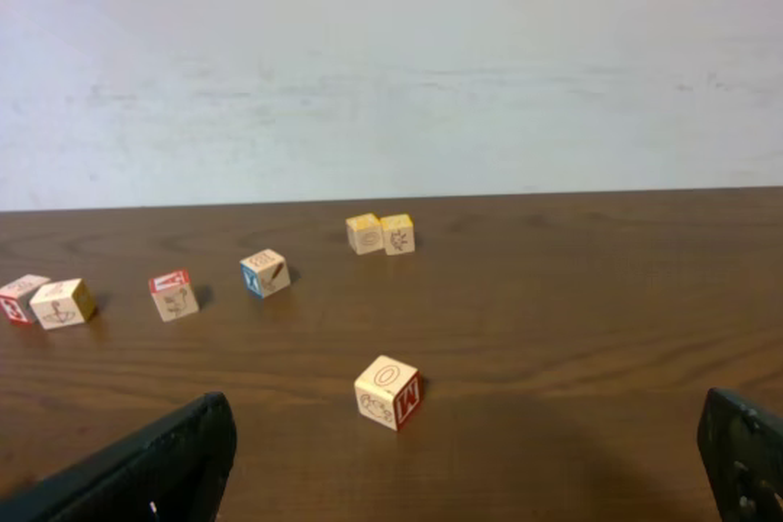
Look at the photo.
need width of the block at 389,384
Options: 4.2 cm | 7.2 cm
4.2 cm
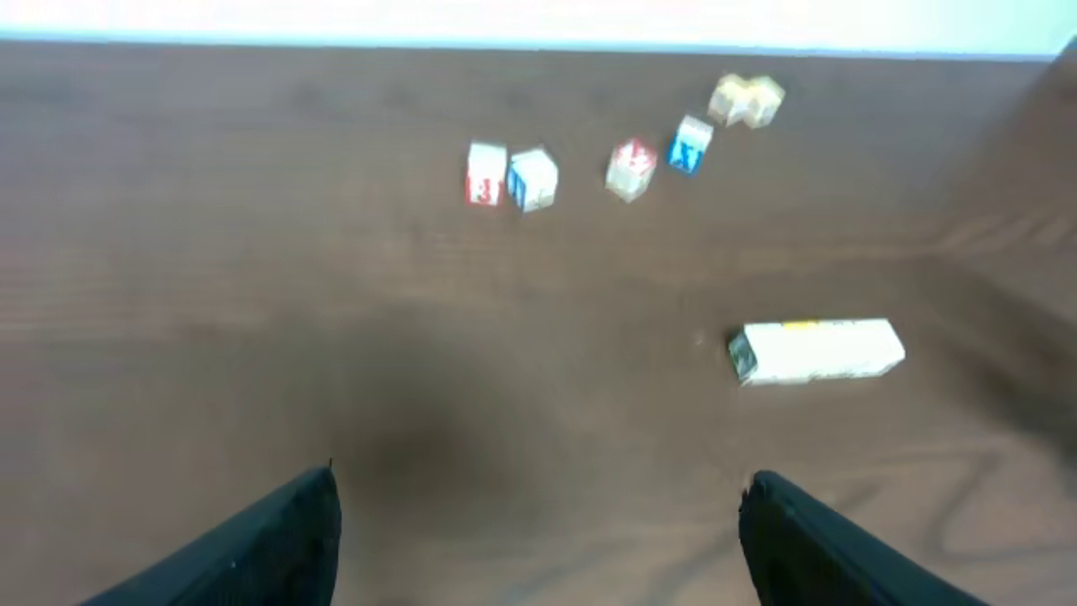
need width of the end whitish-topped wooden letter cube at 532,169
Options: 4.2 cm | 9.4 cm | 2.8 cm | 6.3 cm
4.2 cm
